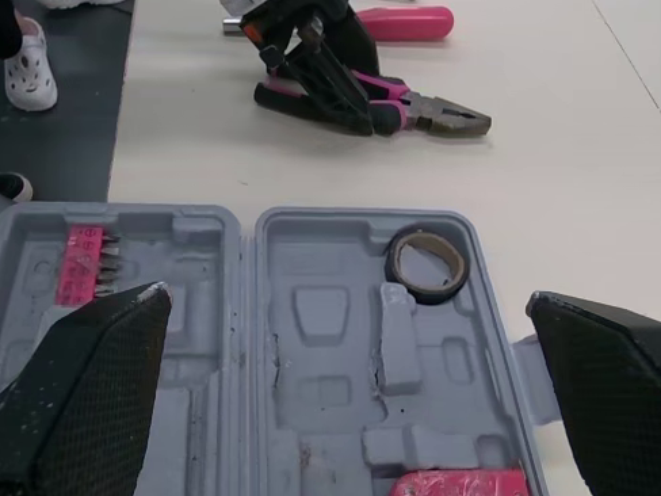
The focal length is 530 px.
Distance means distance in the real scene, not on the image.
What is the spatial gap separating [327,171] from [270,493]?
0.188 metres

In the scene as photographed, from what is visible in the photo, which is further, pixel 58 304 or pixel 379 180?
pixel 379 180

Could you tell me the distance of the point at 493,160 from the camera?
0.352 m

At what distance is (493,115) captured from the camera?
37.8 cm

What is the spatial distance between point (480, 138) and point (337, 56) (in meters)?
0.110

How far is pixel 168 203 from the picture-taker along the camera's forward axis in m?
0.271

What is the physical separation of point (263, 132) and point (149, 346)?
267 millimetres

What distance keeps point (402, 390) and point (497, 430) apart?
46 mm

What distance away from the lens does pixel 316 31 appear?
0.296 meters

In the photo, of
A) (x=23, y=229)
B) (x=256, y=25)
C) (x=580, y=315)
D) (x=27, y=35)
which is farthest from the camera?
(x=27, y=35)

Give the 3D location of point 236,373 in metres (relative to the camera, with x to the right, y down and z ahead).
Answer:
(-0.042, 0.055, 0.231)

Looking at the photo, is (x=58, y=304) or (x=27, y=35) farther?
(x=27, y=35)

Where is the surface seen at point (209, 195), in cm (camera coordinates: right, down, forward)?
(-7.0, -3.0, 30.5)

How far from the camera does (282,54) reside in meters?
0.308

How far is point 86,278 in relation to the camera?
247 millimetres

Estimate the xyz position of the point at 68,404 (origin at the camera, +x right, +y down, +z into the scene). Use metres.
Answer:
(-0.030, 0.018, 0.059)

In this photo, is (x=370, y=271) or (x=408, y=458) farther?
(x=370, y=271)

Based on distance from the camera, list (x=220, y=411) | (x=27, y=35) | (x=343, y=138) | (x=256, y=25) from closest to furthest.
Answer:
1. (x=220, y=411)
2. (x=256, y=25)
3. (x=343, y=138)
4. (x=27, y=35)

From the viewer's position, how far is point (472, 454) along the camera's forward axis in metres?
0.228

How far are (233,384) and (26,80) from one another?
49.24 inches

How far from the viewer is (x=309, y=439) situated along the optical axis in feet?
0.750

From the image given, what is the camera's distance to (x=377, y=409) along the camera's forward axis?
241 millimetres

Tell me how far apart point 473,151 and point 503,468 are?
0.666 feet
